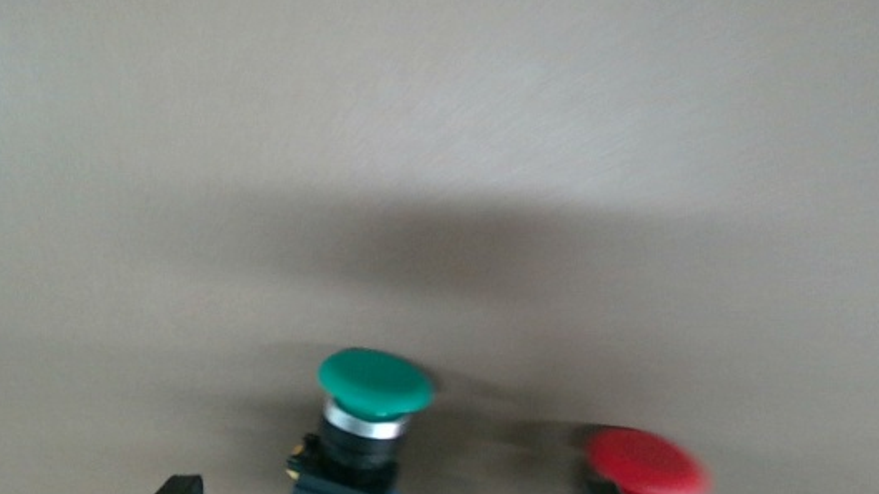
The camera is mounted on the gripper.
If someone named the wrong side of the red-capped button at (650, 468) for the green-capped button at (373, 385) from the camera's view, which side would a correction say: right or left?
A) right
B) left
B
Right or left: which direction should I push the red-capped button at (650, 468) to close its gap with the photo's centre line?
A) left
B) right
A
